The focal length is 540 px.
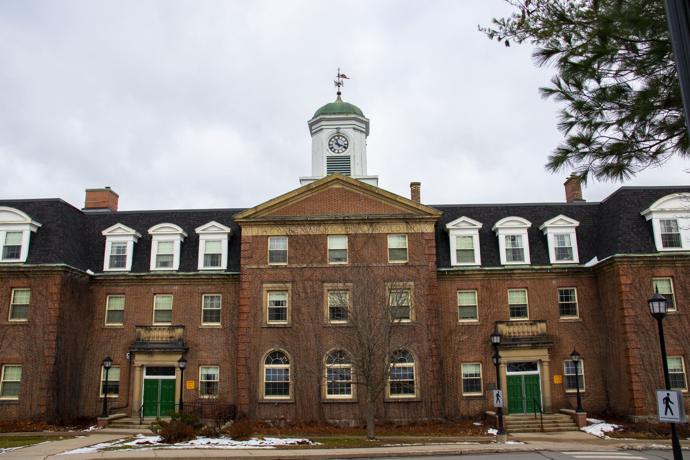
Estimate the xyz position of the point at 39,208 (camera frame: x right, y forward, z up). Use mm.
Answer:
(-16338, 29094, 1123)

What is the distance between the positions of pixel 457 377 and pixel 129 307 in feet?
56.7

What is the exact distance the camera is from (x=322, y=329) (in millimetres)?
26766

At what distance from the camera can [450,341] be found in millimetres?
27500

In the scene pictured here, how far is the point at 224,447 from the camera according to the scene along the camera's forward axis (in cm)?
1947

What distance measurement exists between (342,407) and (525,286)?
11240 millimetres

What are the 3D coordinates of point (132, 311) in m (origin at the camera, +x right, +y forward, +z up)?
(-11.17, 28.58, -4.30)

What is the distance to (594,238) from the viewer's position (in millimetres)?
29672

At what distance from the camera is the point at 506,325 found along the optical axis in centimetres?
2717

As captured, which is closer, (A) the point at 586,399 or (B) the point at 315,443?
(B) the point at 315,443

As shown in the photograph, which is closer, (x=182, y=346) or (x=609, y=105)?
(x=609, y=105)

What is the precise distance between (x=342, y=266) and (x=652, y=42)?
21.0m

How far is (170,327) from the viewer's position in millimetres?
27812

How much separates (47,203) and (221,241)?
9.65 m

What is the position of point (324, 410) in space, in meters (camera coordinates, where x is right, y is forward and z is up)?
(-0.98, 25.75, -8.55)

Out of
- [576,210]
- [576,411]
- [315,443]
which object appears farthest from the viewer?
[576,210]

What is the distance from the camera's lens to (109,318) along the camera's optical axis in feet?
94.0

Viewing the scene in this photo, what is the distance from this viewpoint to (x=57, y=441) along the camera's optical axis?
20828mm

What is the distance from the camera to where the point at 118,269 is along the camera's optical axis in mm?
29125

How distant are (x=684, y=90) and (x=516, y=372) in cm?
2516

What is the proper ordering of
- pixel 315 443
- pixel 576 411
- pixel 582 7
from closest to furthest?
pixel 582 7 → pixel 315 443 → pixel 576 411

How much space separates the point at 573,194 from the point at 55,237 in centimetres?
2942

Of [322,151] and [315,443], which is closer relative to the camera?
[315,443]
